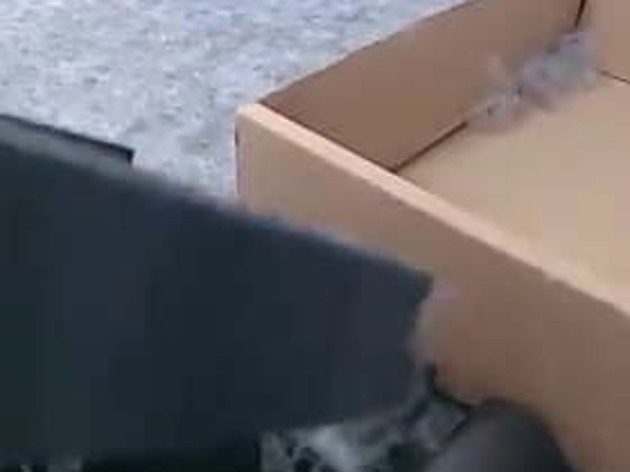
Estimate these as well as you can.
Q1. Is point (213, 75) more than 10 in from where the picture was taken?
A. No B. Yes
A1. B

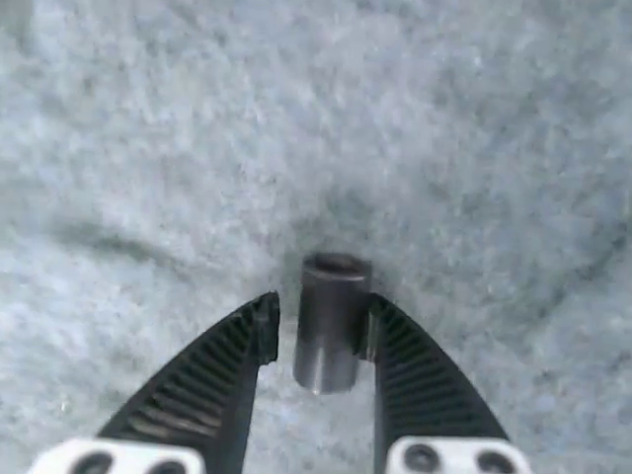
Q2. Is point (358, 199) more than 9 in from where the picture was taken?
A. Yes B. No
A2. B

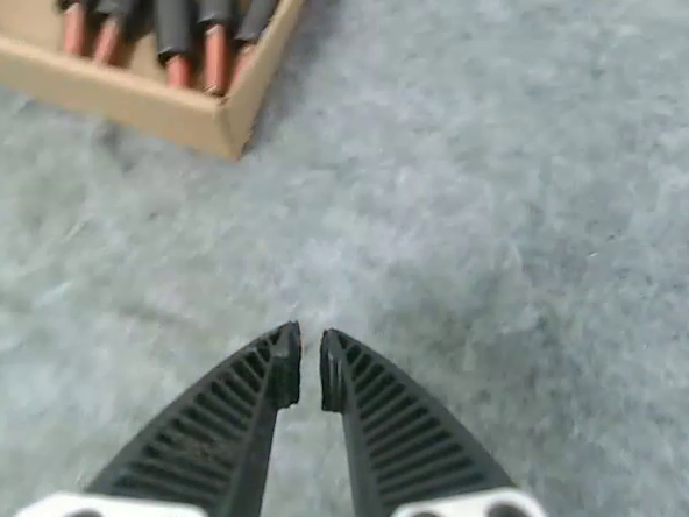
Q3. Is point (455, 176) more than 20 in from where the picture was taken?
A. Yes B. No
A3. B

